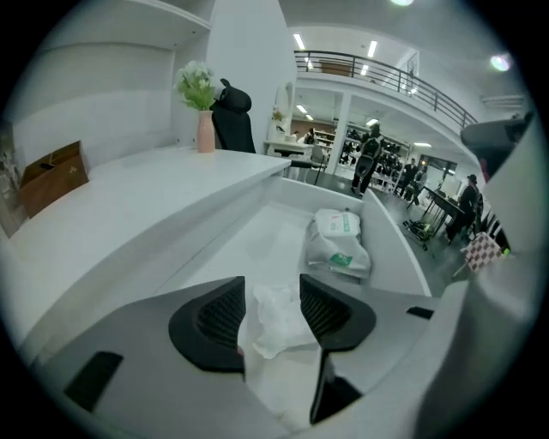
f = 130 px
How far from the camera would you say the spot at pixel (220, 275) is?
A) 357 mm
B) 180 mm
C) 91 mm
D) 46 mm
B
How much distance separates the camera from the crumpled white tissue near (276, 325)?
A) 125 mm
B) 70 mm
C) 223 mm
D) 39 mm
A
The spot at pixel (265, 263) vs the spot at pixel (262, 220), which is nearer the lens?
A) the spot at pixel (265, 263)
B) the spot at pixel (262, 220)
A
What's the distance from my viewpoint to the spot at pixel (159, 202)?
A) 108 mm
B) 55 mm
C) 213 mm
A
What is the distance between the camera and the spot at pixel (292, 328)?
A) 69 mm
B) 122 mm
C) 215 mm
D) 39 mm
B
